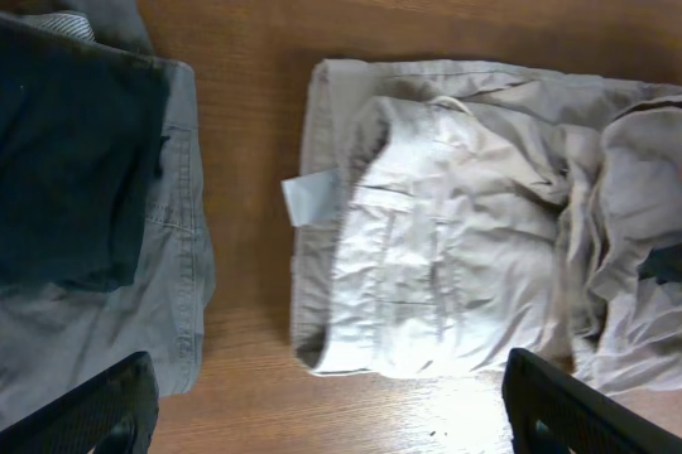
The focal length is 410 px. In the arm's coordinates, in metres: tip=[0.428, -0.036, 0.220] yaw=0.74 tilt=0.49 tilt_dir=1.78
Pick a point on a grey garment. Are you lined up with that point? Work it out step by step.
Grey garment: pixel (24, 339)
Spot straight below the gripper: (253, 259)
Gap right in the image: about -0.131 m
Gap up in the image: about -0.037 m
Image right, in the arm's axes = (cos(yaw), sin(yaw)) = (cos(0.74), sin(0.74)) = (0.738, 0.674)
Image up, in the arm's axes = (-sin(yaw), cos(yaw)) = (-0.674, 0.738)
Move = gap right * image right + gap up * image up = -0.131 * (0.738, 0.674) + (-0.037) * (-0.674, 0.738) = (-0.072, -0.116) m
Goal = tip + move = (0.428, -0.036) + (-0.072, -0.116) = (0.356, -0.152) m
Length of the move = sqrt((-0.072)^2 + (-0.116)^2) = 0.137 m
Lined up (within 0.02 m)? 0.137 >= 0.02, so no
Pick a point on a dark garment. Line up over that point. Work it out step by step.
Dark garment: pixel (47, 109)
Spot straight below the gripper: (253, 259)
Gap right in the image: about -0.110 m
Gap up in the image: about 0.088 m
Image right, in the arm's axes = (cos(yaw), sin(yaw)) = (cos(0.74), sin(0.74)) = (0.738, 0.674)
Image up, in the arm's axes = (-sin(yaw), cos(yaw)) = (-0.674, 0.738)
Move = gap right * image right + gap up * image up = -0.110 * (0.738, 0.674) + 0.088 * (-0.674, 0.738) = (-0.140, -0.009) m
Goal = tip + move = (0.428, -0.036) + (-0.140, -0.009) = (0.288, -0.045) m
Length of the move = sqrt((-0.140)^2 + (-0.009)^2) = 0.140 m
Lined up to begin with (within 0.02 m)? 0.140 >= 0.02, so no
